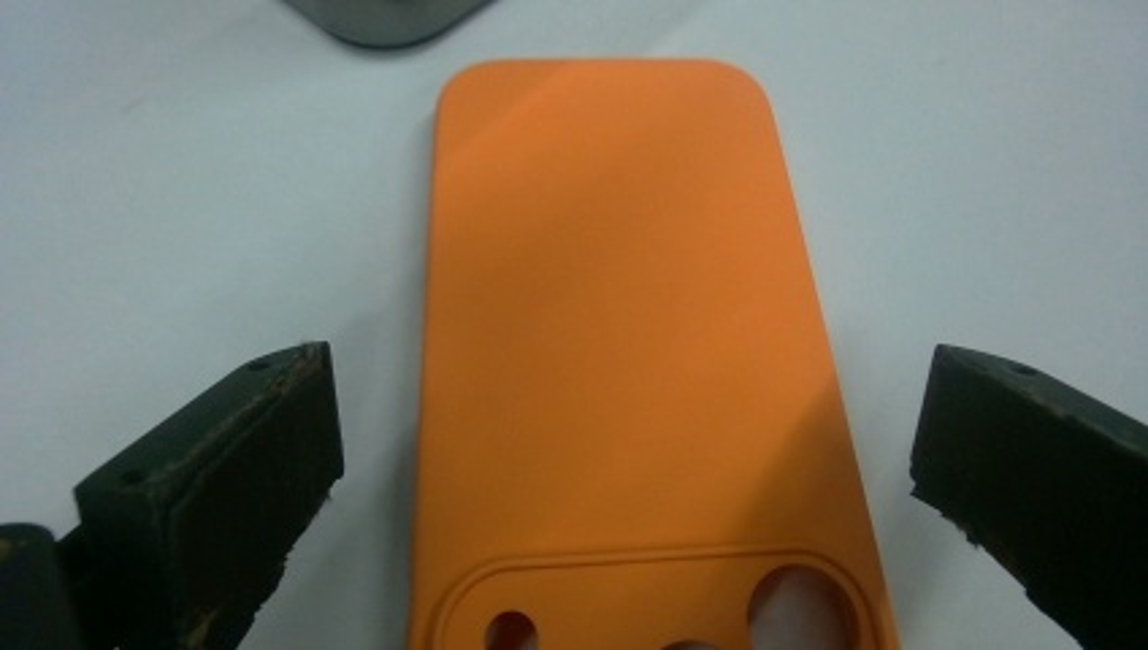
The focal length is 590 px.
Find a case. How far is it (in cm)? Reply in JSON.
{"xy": [624, 337], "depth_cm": 10.8}
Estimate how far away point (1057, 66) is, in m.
0.157
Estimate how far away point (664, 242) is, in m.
0.117
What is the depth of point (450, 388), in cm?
10.3
